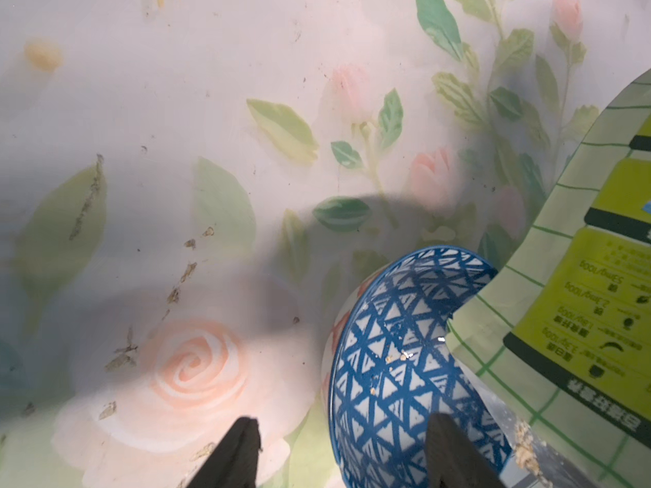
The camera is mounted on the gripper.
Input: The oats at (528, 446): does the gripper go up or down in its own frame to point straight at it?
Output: down
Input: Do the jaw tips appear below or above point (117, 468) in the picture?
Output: above
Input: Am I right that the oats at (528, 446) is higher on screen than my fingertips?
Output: nope
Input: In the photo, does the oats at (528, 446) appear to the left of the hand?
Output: nope
